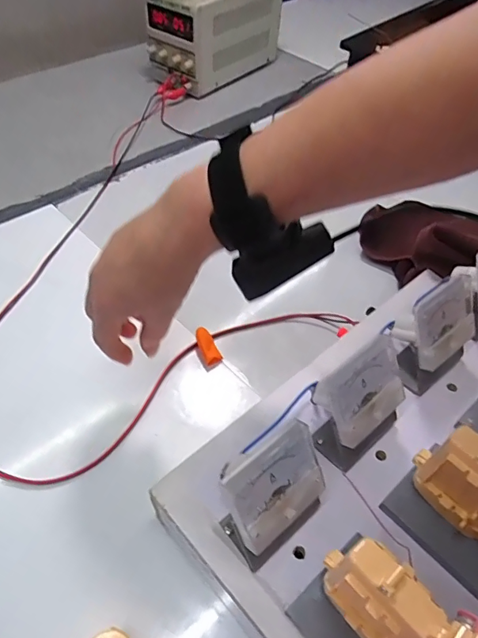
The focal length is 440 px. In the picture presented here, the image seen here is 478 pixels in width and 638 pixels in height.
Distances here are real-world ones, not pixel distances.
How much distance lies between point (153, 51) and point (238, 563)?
0.91 meters

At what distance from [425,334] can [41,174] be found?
0.66 meters

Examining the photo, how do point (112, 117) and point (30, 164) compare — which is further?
point (112, 117)

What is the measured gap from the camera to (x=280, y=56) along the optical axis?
1046 mm

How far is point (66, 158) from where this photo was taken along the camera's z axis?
0.77 meters

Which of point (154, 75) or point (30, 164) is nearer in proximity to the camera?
point (30, 164)

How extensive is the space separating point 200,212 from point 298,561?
0.23 m

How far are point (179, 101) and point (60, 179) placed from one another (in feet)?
0.94

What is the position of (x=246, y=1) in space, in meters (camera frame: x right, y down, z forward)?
(0.012, -0.575, 0.848)

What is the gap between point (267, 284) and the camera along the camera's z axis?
315 mm

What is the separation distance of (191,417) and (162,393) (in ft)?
0.13

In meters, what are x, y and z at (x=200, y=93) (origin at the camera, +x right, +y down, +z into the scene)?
(-0.076, -0.434, 0.885)

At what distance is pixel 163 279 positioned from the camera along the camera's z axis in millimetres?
299

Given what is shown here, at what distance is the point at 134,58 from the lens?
95.6cm

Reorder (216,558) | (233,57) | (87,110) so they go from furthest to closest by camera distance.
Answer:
(233,57), (87,110), (216,558)

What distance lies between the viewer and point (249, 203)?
0.26 meters

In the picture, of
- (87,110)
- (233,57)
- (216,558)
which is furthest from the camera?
(233,57)

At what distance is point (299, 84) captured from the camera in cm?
98.5

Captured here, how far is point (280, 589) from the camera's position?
0.27 metres

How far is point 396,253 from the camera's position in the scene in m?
0.56

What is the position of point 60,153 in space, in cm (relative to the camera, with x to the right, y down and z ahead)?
(-30.7, -28.3, 77.2)

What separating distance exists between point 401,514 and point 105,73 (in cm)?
92.8

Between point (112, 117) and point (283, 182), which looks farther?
point (112, 117)
